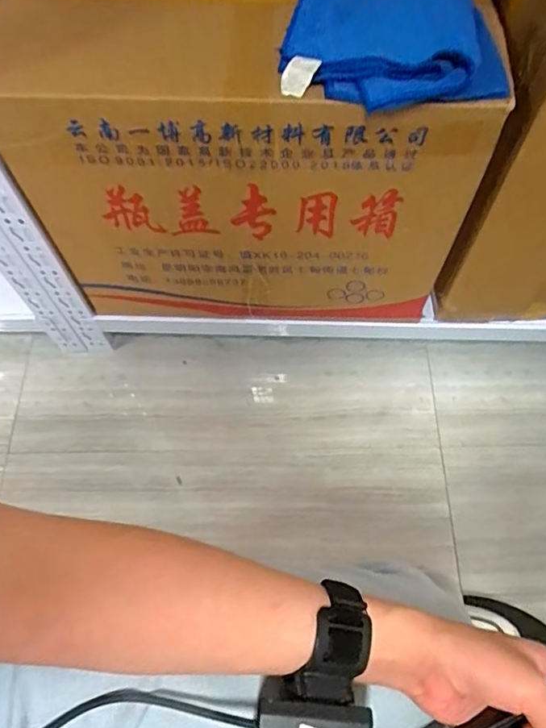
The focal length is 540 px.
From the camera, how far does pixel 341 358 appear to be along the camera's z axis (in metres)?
1.078

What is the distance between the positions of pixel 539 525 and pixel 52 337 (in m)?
0.972

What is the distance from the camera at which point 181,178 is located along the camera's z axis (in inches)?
26.08

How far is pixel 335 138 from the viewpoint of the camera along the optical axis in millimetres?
598

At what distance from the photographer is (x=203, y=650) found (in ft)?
1.015

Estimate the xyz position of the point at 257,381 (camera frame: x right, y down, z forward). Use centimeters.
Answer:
(-3.0, 3.5, 107.6)

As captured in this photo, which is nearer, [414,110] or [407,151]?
[414,110]

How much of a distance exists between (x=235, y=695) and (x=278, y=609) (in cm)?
7.7

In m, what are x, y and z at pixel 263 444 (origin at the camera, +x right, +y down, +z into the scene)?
(-0.018, 0.151, 1.017)

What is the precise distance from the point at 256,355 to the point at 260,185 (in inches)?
18.91

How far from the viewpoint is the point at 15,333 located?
3.610ft

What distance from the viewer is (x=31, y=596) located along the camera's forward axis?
0.266 m

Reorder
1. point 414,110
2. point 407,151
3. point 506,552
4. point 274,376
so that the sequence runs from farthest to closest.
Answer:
point 274,376 → point 506,552 → point 407,151 → point 414,110

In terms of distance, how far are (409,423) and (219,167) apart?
0.625m

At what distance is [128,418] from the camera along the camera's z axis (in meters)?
1.068

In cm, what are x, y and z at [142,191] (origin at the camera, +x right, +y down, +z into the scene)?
(-16.5, -21.9, 69.1)

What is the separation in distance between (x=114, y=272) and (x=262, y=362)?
35.8 cm

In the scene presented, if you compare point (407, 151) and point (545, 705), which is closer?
point (545, 705)

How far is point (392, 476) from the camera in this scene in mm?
996

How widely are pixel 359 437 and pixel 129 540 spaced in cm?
76.7

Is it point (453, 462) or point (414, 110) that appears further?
point (453, 462)

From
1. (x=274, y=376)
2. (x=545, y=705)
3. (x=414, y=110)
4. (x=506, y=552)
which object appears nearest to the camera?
(x=545, y=705)

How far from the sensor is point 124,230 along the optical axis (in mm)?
768
